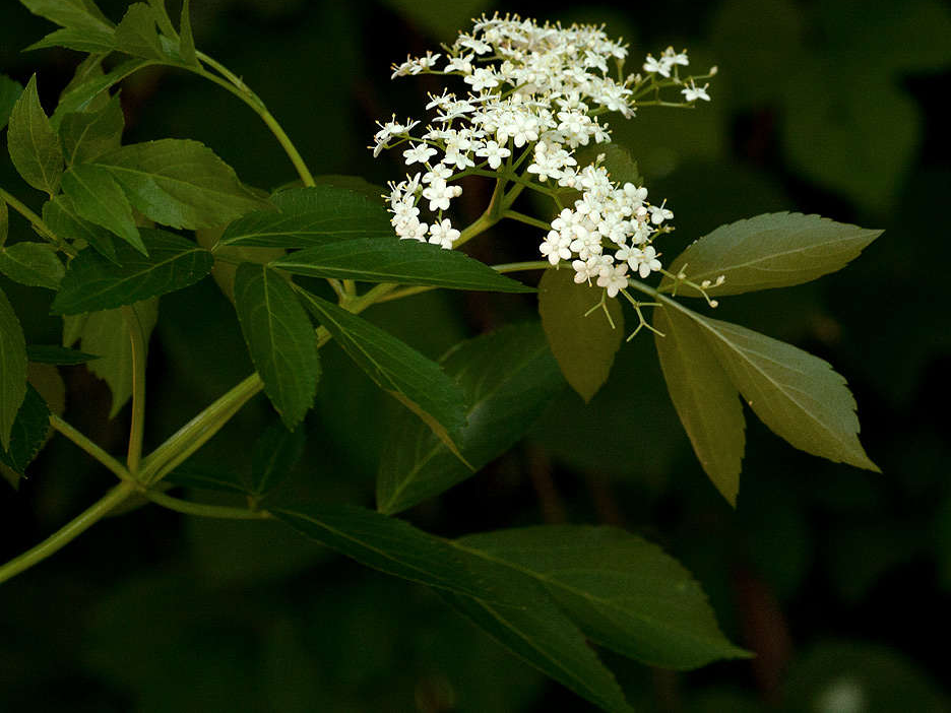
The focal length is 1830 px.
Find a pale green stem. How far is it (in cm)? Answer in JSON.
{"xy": [260, 111], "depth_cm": 58.1}
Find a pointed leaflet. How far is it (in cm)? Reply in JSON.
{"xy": [614, 591], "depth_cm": 65.0}
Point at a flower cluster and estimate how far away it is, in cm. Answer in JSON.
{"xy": [532, 139], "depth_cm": 52.5}
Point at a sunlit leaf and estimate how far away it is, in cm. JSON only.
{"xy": [770, 252], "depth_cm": 55.3}
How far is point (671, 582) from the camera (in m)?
0.661
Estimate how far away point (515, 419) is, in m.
0.667
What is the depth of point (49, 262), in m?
0.522
